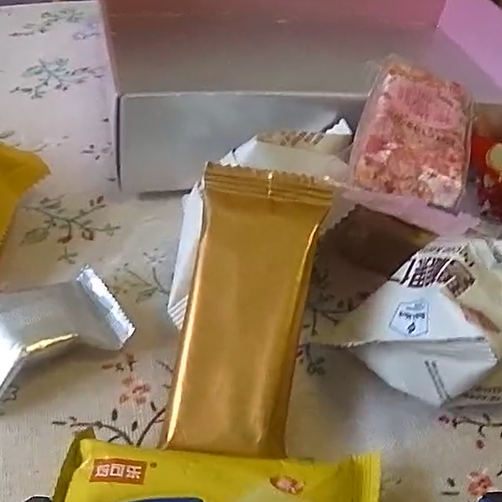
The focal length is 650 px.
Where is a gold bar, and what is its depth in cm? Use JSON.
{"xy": [250, 306], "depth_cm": 18.9}
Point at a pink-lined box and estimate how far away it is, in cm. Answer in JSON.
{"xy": [271, 32], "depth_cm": 37.6}
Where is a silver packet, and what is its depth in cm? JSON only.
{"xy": [28, 337], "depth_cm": 19.2}
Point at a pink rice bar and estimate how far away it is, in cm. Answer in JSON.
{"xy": [415, 128], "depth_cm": 19.8}
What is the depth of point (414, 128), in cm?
19.8
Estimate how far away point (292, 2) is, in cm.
39.0
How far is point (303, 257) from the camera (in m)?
0.191
